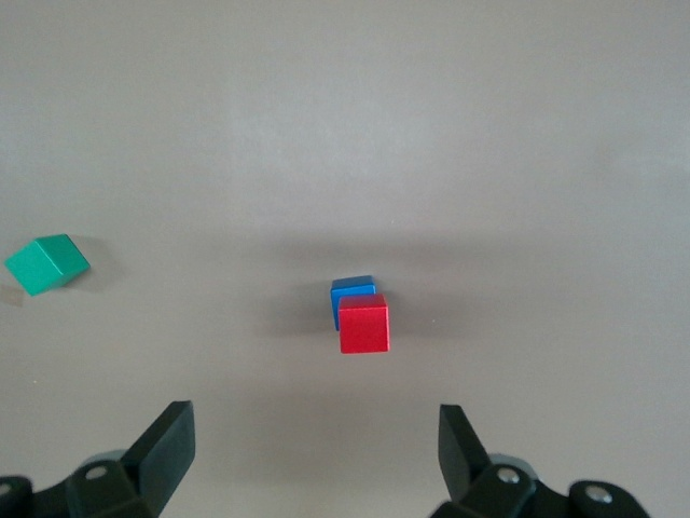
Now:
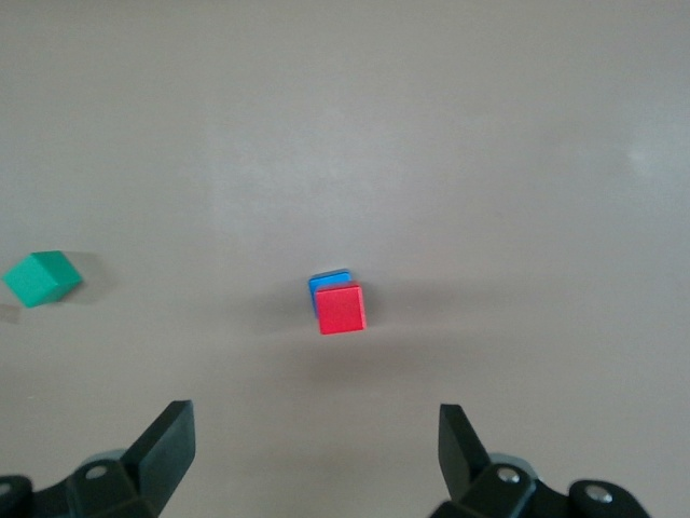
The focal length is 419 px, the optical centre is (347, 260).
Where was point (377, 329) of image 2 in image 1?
[399, 344]
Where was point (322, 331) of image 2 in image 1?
[343, 350]
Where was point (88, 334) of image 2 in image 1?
[95, 323]
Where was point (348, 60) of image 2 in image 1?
[392, 45]
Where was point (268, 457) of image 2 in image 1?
[275, 460]
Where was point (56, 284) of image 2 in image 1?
[61, 273]
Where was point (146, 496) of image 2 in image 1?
on the gripper
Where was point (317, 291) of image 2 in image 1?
[340, 307]
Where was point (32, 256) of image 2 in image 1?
[37, 241]
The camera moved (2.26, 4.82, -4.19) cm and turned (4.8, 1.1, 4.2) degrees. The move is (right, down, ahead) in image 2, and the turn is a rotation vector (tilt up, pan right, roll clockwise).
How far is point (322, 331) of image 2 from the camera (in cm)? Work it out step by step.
Match in image 1: (343, 350)
Lens distortion: small
Corrected for the turn = (343, 350) rotated by (-4.8, -1.1, -4.2) degrees = (343, 388)
Shift in y = 388 − 331 = 57 px
Pixels from centre = 388 − 260 = 128 px
Depth = (focal length × move down − pixels from centre × move ahead) / shift = (419 × 4.82 − 128 × (-4.19)) / 57 = (2019.58 − (-536.32)) / 57 = 2555.9 / 57 = 44.8 cm
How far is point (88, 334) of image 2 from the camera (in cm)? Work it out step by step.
Match in image 1: (95, 323)
Lens distortion: small
Corrected for the turn = (95, 323) rotated by (-4.8, -1.1, -4.2) degrees = (86, 380)
Shift in y = 380 − 334 = 46 px
Pixels from centre = 380 − 260 = 120 px
Depth = (focal length × move down − pixels from centre × move ahead) / shift = (419 × 4.82 − 120 × (-4.19)) / 46 = (2019.58 − (-502.8)) / 46 = 2522.38 / 46 = 54.8 cm
